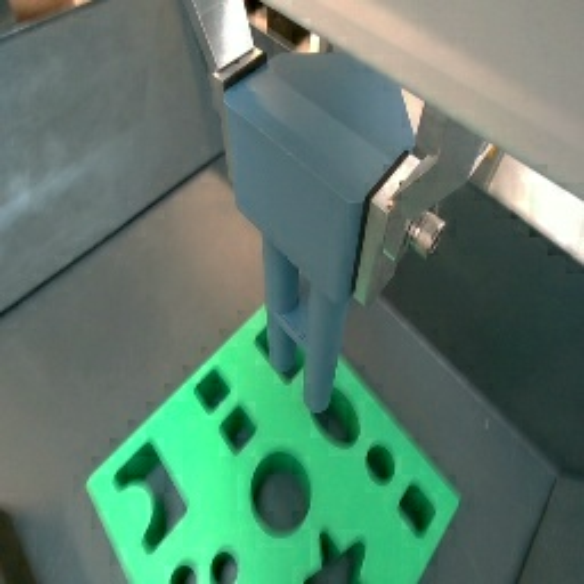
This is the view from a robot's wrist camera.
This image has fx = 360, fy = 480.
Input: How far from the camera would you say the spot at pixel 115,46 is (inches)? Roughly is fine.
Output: Roughly 17 in.
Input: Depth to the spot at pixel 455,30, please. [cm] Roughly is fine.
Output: Around 6 cm.
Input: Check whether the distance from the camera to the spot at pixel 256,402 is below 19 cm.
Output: No.
